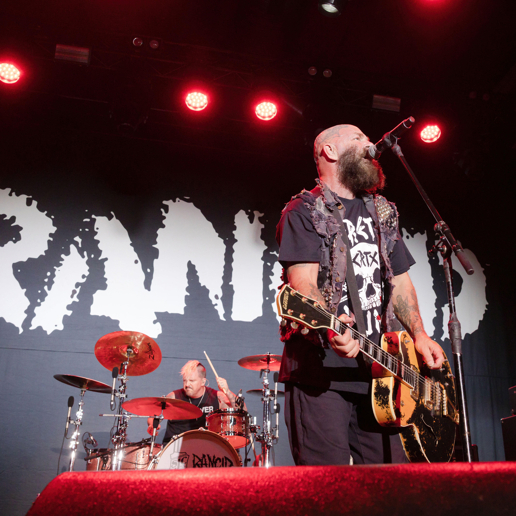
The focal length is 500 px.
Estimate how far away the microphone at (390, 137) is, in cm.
250.8
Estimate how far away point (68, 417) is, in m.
5.039
